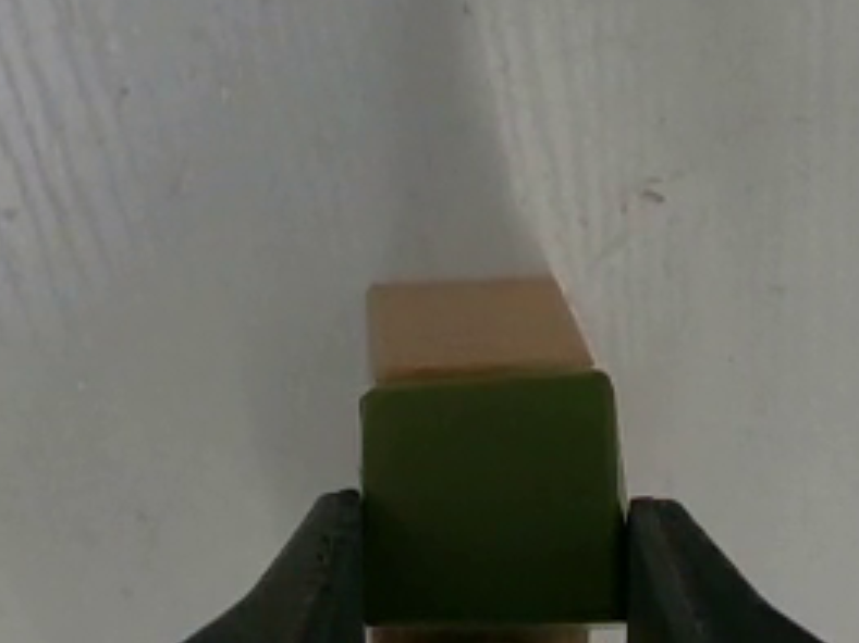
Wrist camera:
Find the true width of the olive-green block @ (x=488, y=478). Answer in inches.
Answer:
around 1 in
